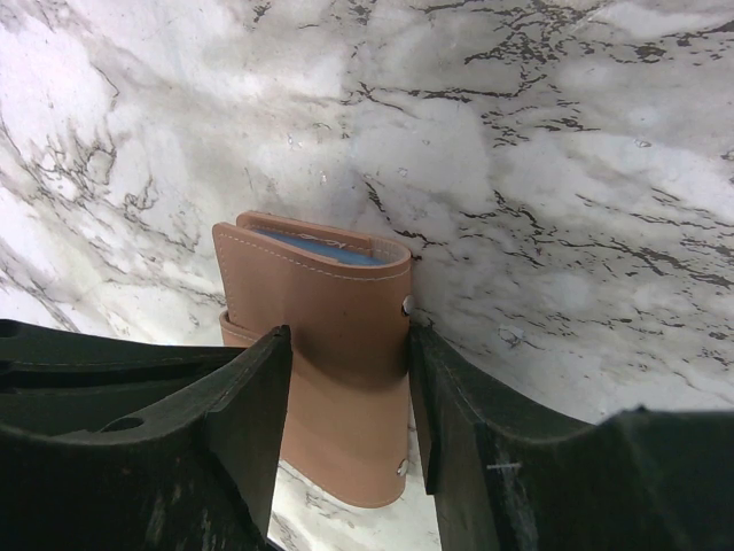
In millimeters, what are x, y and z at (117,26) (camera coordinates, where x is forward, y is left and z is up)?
(164, 94, 93)

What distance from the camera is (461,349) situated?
0.478 feet

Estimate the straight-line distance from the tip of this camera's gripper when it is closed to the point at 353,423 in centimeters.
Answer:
3.1

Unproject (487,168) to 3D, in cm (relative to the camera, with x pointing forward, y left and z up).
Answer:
(11.8, -3.1, 2.9)

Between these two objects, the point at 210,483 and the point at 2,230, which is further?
the point at 2,230

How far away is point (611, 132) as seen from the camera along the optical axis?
0.328 feet

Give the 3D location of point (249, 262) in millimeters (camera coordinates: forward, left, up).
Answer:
(150, 40, 5)

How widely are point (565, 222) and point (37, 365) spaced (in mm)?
127

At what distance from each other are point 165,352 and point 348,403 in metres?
0.060

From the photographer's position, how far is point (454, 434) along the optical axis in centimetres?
8.3

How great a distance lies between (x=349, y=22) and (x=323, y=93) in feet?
0.067

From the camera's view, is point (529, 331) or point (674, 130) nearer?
point (674, 130)

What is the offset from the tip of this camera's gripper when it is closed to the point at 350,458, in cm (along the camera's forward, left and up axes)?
(1.5, 0.2, -4.6)

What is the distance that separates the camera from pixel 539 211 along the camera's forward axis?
0.115m

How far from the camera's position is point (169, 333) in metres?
0.238

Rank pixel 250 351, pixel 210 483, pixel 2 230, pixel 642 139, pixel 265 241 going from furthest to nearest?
pixel 2 230 > pixel 265 241 > pixel 250 351 > pixel 642 139 > pixel 210 483

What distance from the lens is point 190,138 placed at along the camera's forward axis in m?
0.169

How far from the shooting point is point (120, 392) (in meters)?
0.106

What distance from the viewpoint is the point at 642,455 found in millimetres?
31

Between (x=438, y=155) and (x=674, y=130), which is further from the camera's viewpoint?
(x=438, y=155)

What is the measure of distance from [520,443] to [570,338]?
3.52 inches

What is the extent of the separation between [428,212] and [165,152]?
11.4 centimetres

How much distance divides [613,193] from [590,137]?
0.014 m

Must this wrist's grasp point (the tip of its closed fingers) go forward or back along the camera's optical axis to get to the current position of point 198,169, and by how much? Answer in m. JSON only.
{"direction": "forward", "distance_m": 0.025}

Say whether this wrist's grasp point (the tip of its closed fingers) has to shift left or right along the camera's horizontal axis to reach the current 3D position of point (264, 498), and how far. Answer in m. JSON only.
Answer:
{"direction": "left", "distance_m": 0.021}

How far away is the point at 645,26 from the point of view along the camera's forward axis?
3.53 inches

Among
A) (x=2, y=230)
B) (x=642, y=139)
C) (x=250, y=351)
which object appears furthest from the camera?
(x=2, y=230)
